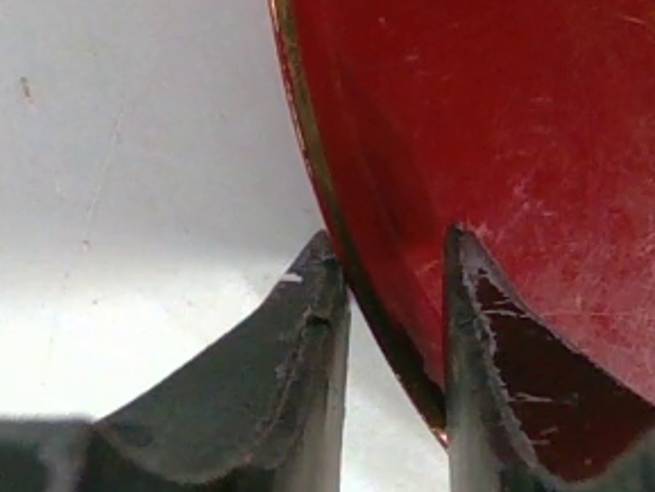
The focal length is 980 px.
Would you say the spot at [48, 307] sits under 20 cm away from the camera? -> Yes
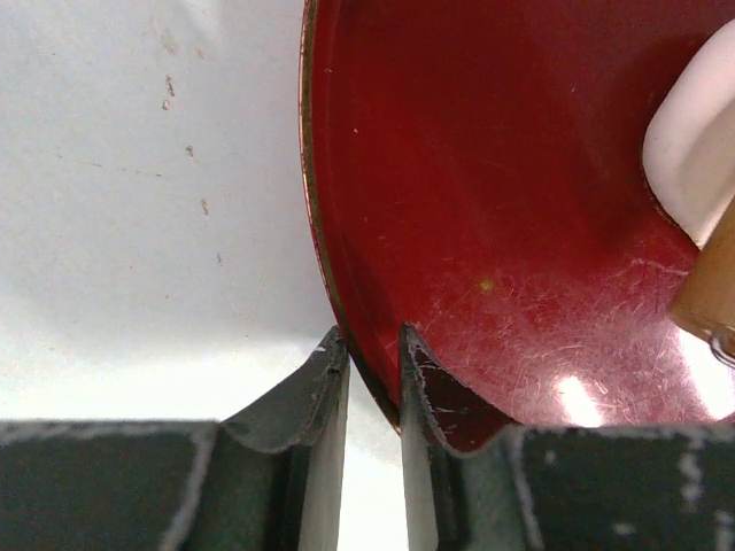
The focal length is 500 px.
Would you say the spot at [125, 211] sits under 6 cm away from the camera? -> No
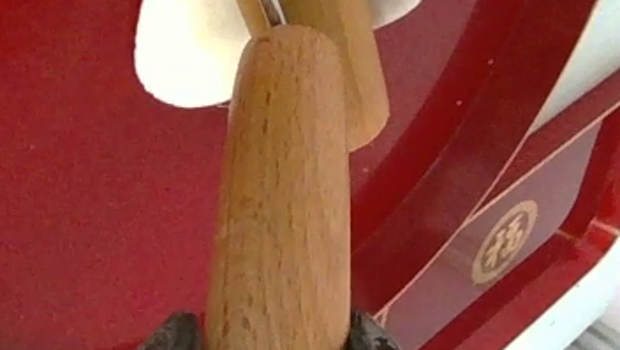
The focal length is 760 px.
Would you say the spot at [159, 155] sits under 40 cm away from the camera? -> Yes
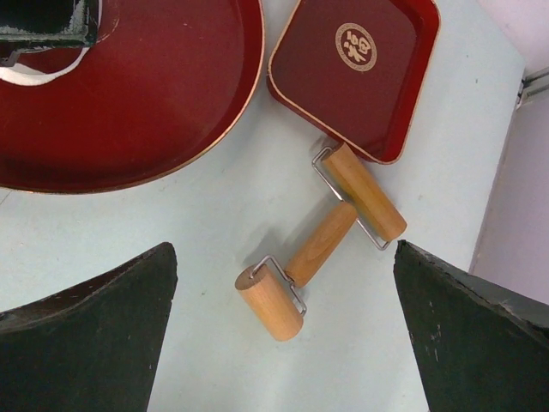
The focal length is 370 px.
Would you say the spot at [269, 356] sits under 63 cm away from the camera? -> Yes
